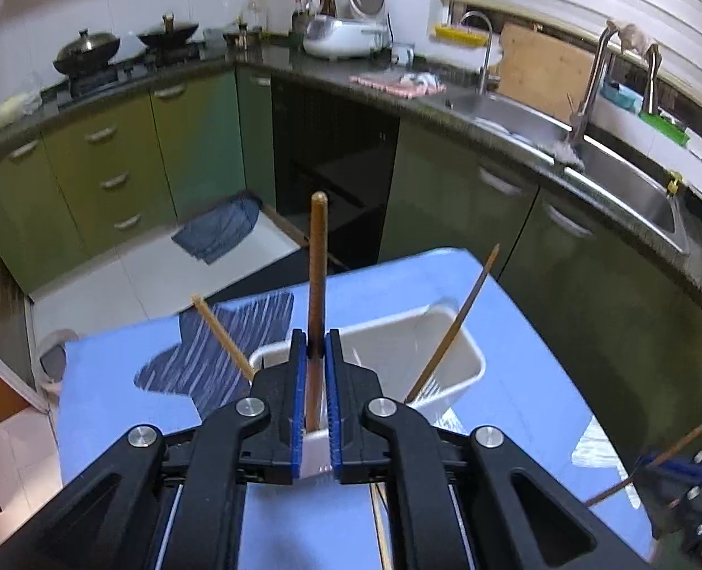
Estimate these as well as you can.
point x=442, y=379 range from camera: 25.0 centimetres
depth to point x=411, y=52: 114.2 centimetres
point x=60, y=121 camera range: 81.0 centimetres
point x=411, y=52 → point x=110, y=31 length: 147.3 centimetres
